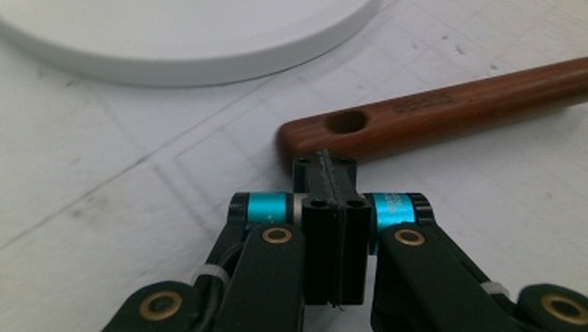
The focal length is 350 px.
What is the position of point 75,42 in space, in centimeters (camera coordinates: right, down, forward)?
(-8.1, -4.6, 12.6)

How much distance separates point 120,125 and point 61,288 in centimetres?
5.7

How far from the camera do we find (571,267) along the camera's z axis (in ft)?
0.36

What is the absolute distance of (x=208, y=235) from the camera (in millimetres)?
106

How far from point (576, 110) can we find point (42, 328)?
7.95 inches

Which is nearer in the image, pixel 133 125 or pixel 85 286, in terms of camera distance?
pixel 85 286

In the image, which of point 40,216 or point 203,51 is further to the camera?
point 203,51

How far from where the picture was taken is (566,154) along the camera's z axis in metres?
0.13

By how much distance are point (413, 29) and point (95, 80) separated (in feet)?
0.46

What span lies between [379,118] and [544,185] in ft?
0.22

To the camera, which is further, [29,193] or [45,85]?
[45,85]

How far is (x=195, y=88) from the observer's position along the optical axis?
135 millimetres

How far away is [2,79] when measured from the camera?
0.13 metres

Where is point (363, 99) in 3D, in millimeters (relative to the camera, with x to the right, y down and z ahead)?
(28, -26, 138)

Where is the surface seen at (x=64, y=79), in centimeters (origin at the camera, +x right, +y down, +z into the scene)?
(-8.9, -3.4, 13.3)

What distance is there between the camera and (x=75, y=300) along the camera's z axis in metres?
0.09

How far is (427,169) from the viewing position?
0.12 meters

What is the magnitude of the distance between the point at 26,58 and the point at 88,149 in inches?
2.21

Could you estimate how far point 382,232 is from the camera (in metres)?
0.07

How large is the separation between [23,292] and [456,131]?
14.3 centimetres

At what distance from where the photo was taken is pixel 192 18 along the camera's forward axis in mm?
138

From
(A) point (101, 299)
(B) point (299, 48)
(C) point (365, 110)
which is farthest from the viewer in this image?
(B) point (299, 48)

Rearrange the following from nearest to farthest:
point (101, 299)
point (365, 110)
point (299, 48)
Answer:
point (101, 299)
point (365, 110)
point (299, 48)
